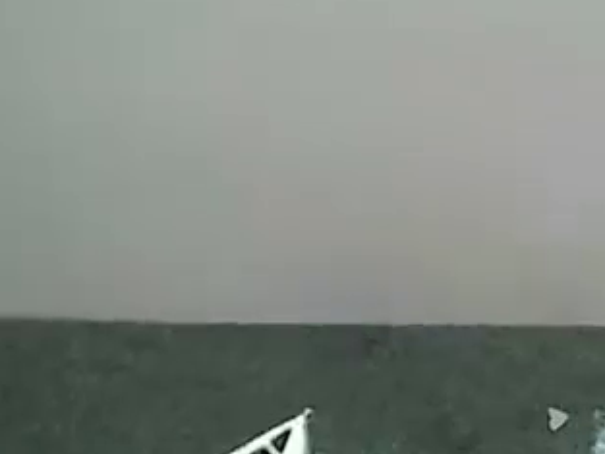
Please compute the straight-line distance between the surface at (111, 151) and the surface at (105, 12).
[a] 4 centimetres [b] 8 centimetres [c] 29 centimetres [d] 15 centimetres
Answer: [b]
What is the true 3D distance from the surface at (136, 290) to the surface at (370, 232)?
[a] 9 centimetres [b] 26 centimetres [c] 15 centimetres
Answer: [c]
Give an estimate of the distance between the surface at (507, 196) and the surface at (254, 93).
[a] 5 centimetres [b] 14 centimetres [c] 3 centimetres [d] 8 centimetres
Answer: [b]
Which of the surface at (136, 290) and the surface at (507, 196) is at the greater distance from the camera?
[a] the surface at (136, 290) [b] the surface at (507, 196)
Answer: [a]
please estimate depth for the surface at (111, 151)
[a] 22 centimetres [b] 47 centimetres
Answer: [b]
What is the depth value of the surface at (370, 232)?
[a] 23 centimetres [b] 48 centimetres
Answer: [b]
What's the z-distance of the surface at (254, 93) from the camera?
[a] 44 centimetres [b] 28 centimetres
Answer: [a]
Need depth of the surface at (105, 12) from the camera.
[a] 26 centimetres [b] 42 centimetres
Answer: [b]
